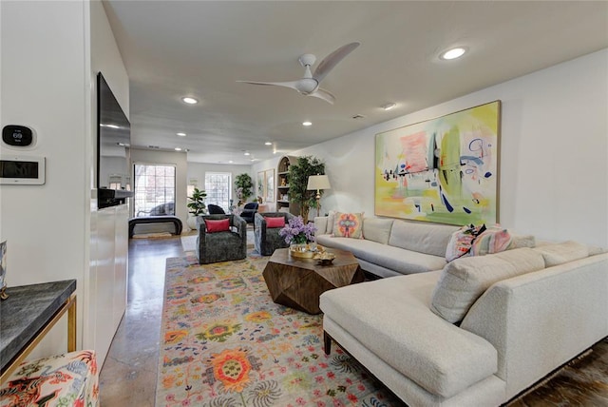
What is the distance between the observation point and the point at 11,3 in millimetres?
1223

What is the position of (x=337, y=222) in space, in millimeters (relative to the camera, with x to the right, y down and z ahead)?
(576, 333, 4281)

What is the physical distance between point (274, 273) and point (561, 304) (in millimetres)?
2200

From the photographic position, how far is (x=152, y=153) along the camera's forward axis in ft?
23.1

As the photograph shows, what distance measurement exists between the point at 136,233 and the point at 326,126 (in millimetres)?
5815

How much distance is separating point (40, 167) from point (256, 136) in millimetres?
4234

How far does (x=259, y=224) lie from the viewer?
4.92 meters

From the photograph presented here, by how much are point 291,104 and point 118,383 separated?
320 cm

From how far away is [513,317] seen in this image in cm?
125

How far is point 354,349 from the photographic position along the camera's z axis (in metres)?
1.56

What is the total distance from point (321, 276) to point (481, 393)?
1.42 meters

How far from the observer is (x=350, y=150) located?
16.4ft

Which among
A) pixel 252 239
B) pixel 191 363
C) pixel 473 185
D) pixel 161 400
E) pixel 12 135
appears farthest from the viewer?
pixel 252 239

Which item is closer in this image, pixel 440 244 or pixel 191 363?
pixel 191 363

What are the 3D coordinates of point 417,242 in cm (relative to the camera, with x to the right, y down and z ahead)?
(149, 51, 329)

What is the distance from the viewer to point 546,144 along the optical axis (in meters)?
2.41

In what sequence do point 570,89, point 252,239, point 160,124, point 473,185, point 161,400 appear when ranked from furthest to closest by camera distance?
1. point 252,239
2. point 160,124
3. point 473,185
4. point 570,89
5. point 161,400

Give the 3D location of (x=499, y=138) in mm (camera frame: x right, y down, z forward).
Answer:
(2113, -704, 2713)

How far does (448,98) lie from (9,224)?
401 centimetres

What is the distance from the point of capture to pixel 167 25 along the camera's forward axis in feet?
5.80

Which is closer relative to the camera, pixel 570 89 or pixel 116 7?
pixel 116 7

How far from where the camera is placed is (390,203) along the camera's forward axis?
398 centimetres
